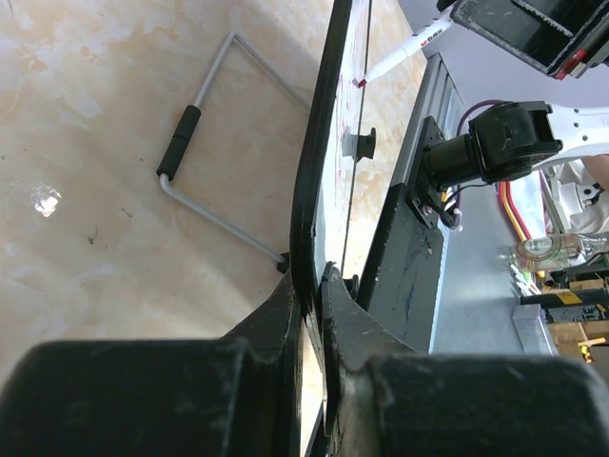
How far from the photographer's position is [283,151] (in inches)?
11.95

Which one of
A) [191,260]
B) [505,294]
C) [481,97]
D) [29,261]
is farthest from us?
[481,97]

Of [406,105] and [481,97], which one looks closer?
[406,105]

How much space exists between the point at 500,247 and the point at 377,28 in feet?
1.637

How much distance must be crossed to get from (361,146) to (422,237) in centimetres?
16.4

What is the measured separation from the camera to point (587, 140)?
1.433 ft

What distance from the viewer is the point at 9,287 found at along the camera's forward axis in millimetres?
153

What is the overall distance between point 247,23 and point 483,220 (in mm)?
570

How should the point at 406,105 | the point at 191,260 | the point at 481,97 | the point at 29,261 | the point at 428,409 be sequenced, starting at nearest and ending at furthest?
the point at 428,409 → the point at 29,261 → the point at 191,260 → the point at 406,105 → the point at 481,97

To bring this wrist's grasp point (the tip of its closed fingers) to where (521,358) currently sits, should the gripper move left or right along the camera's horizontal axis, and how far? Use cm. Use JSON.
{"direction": "right", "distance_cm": 1.8}

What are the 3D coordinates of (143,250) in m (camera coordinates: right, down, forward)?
(-0.090, 0.012, 0.200)

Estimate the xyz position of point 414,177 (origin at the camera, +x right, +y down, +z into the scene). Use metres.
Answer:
(0.134, -0.066, 0.473)

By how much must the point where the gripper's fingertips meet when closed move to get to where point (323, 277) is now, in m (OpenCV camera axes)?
(0.004, -0.003, -0.024)

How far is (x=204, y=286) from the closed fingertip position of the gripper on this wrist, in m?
0.099

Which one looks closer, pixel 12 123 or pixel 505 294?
pixel 12 123

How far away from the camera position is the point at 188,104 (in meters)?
0.242

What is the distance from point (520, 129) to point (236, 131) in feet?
1.079

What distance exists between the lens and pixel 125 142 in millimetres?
204

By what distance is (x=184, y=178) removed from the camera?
22.8cm

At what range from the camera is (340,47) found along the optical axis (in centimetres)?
10.4

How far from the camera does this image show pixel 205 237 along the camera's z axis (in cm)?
23.1

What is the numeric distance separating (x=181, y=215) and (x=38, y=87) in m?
0.093

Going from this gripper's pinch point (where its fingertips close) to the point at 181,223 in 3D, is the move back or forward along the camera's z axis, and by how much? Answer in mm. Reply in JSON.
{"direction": "forward", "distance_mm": 71}

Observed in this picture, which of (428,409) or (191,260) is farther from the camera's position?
(191,260)

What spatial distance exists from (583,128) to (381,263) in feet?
0.995

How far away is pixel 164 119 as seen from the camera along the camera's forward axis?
0.741 feet

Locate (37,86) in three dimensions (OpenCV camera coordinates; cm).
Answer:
(-13.1, -6.9, 17.7)
